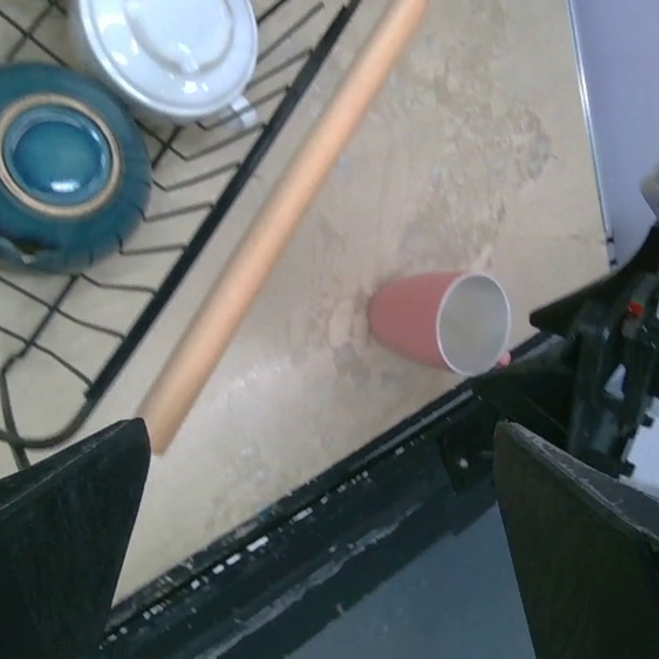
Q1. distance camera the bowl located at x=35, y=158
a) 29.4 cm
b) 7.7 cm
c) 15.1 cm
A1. a)

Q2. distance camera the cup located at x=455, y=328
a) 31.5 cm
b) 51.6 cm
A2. b)

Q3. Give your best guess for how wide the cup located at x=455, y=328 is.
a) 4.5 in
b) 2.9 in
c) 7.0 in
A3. b)

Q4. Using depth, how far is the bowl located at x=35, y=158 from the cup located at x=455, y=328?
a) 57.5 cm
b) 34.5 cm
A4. b)

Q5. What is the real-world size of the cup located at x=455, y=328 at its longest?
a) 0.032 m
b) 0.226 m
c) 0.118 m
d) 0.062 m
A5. c)

